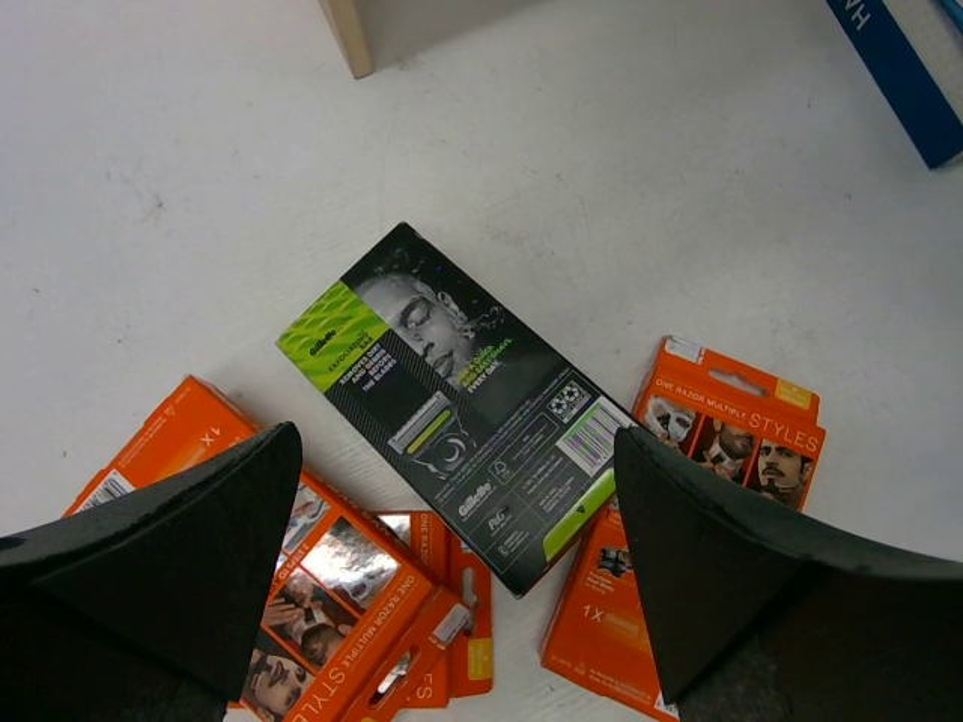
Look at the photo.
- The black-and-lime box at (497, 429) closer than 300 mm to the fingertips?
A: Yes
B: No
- A
